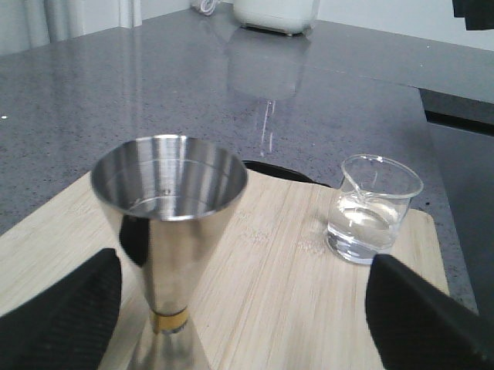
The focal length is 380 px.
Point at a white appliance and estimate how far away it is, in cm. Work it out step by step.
Pixel: (289, 17)
Endpoints: (235, 17), (315, 17)
Span in the image = 315 - 235 = 80 px
True span ~ 20.1 cm
Distance = focal length * true span / span in the image = 380 * 20.1 / 80 = 95.5 cm
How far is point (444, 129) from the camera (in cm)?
71.9
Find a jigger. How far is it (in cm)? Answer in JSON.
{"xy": [168, 190], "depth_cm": 14.2}
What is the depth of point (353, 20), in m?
1.192
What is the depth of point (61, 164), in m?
0.348
